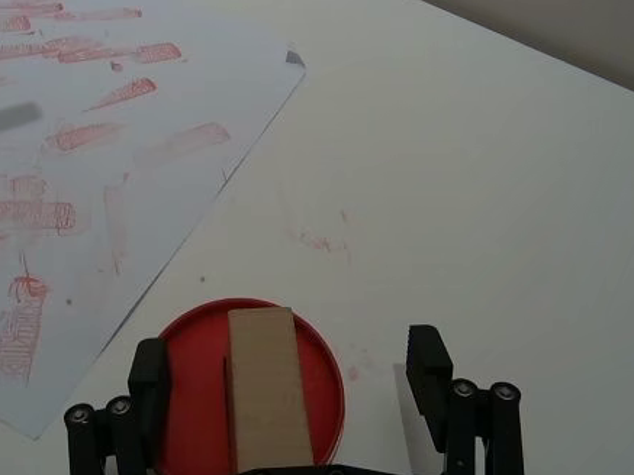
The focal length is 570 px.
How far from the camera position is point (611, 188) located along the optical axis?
272 millimetres

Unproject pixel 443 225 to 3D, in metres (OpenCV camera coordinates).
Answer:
(0.052, -0.005, 0.242)

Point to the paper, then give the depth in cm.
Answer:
[28, 131], 22.6 cm

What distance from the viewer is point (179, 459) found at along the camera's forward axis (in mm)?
164

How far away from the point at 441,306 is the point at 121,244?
4.81 inches

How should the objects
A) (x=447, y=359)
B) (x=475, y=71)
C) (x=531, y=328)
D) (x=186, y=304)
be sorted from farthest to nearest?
(x=475, y=71) > (x=531, y=328) > (x=186, y=304) > (x=447, y=359)

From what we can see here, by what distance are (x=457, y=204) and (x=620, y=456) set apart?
4.26 inches

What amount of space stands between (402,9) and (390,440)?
237 mm

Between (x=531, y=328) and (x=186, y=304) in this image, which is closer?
(x=186, y=304)

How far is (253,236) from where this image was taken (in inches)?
8.68

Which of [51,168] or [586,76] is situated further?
[586,76]

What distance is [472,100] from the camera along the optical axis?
28.8 centimetres

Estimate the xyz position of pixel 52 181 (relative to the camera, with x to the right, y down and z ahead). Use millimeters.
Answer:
(-103, -22, 215)

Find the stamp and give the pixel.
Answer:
(269, 387)

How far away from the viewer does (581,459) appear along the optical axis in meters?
0.199

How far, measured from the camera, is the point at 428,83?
0.947 feet

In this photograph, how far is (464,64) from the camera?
11.91 inches

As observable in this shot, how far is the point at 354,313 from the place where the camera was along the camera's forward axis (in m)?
0.211

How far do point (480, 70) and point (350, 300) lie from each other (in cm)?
16.0
